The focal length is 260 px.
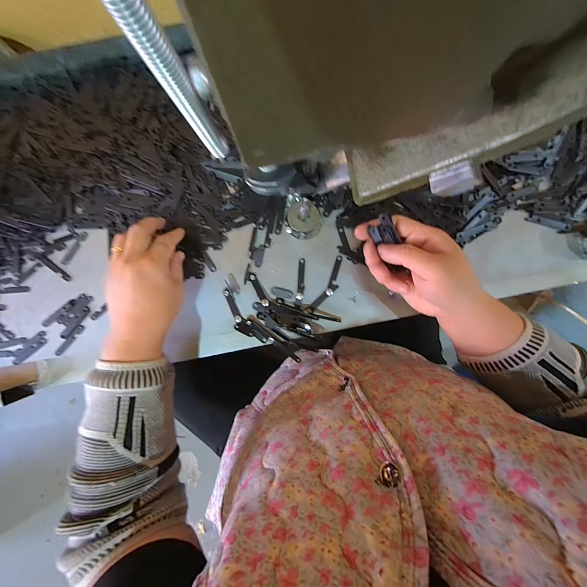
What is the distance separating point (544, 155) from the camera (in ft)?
1.073

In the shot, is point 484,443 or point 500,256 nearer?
point 484,443

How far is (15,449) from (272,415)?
1686 mm

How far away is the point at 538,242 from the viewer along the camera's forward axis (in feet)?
1.123

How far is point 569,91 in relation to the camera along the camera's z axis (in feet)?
0.312

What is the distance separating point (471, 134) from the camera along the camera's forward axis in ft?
0.395

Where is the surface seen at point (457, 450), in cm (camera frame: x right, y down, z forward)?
(12.1, 11.6, 19.1)

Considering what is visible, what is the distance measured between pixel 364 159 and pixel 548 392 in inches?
11.79

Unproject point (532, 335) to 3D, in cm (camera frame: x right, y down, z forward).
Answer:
(24.0, 4.2, 25.8)

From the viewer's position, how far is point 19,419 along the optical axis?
3.942ft

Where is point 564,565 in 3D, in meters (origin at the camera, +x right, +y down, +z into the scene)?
(0.140, 0.141, 0.133)

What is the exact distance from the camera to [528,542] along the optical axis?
0.142 m

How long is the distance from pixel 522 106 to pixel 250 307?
0.295 meters

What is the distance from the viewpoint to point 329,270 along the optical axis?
33.9cm

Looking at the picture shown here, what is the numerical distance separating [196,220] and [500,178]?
0.400m

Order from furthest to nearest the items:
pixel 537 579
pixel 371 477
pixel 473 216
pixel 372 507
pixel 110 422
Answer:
pixel 473 216
pixel 110 422
pixel 371 477
pixel 372 507
pixel 537 579

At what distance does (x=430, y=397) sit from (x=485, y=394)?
6.7cm

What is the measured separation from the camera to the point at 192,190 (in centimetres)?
33.2

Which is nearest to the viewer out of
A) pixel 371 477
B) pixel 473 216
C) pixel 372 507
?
pixel 372 507

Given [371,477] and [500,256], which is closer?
[371,477]

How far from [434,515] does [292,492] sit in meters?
0.099

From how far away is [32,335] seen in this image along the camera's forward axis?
0.343m
